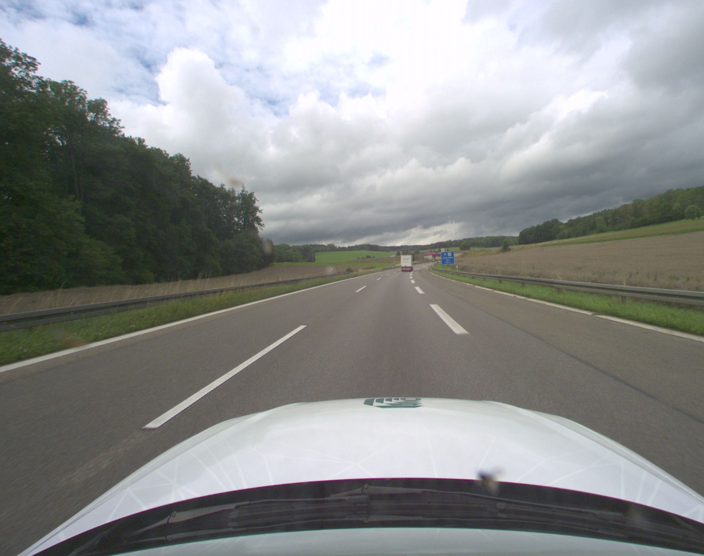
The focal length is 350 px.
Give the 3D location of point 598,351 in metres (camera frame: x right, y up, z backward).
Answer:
(4.24, -1.25, -5.65)

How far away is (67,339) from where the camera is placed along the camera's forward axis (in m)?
7.82

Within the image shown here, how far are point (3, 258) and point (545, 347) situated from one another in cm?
5783

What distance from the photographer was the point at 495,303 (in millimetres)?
13106

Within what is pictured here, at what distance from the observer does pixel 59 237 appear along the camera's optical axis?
164ft

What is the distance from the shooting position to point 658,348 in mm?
5625

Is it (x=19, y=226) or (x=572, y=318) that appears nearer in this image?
(x=572, y=318)

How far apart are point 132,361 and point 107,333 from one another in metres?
3.20

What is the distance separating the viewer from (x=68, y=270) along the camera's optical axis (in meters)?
54.2

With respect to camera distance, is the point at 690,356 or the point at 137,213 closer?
the point at 690,356

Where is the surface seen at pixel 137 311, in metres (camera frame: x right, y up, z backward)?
(-5.65, -0.87, -10.09)

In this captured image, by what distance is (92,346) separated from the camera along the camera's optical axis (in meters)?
7.81

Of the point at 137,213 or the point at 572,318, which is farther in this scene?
the point at 137,213

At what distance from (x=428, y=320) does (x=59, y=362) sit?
304 inches

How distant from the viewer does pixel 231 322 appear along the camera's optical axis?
10346 mm

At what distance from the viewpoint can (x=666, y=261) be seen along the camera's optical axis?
3113 centimetres

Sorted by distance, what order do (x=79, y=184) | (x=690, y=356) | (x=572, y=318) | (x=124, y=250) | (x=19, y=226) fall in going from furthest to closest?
1. (x=124, y=250)
2. (x=79, y=184)
3. (x=19, y=226)
4. (x=572, y=318)
5. (x=690, y=356)

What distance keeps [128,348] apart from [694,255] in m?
47.6

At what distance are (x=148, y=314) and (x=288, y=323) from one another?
3.87 meters

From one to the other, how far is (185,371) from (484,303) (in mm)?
10779

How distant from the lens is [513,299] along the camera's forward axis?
14.0 m

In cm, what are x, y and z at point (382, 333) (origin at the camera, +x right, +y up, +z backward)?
(74, -124, -797)

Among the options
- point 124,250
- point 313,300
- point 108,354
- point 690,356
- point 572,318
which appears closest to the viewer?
point 690,356
